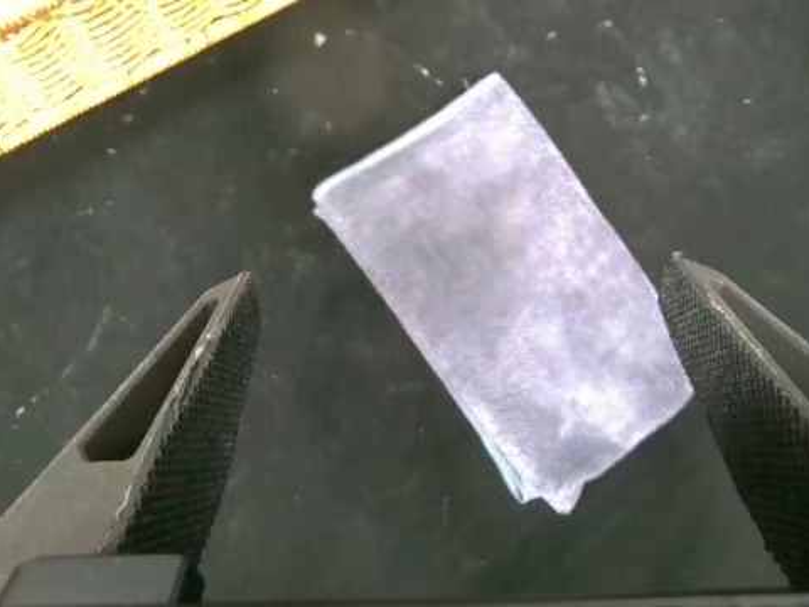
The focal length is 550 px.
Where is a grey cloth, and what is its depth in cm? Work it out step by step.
Position in the image: (466, 220)
Edge pixels: (405, 135), (626, 452)
Size in pixels = √((626 − 405)² + (452 − 135)²) = 386 px
Real size ≈ 17.9 cm
Depth = focal length × real size / size in pixels = 550 × 17.9 / 386 = 25.5 cm
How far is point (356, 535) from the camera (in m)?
0.23
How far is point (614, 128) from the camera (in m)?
0.29
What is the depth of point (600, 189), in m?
0.28
